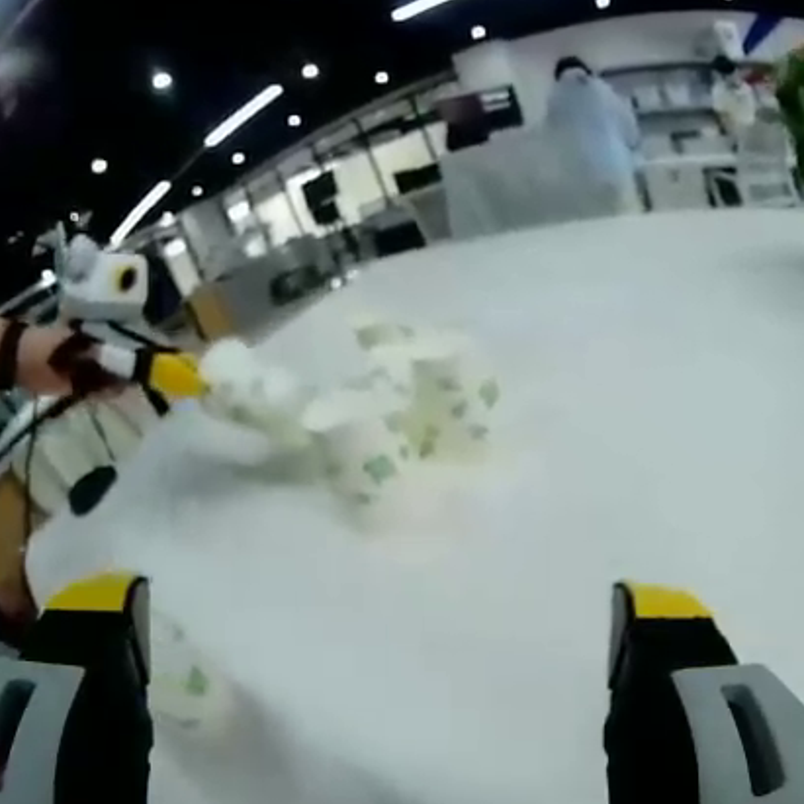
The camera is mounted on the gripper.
**Question:** open gripper how much for the paper cup at <357, 429> (cm)? Just the number.
**Answer:** 5.5

**Question:** length the paper cup at <357, 429> please
(Unit: cm) Just the number.
**Answer:** 8.2

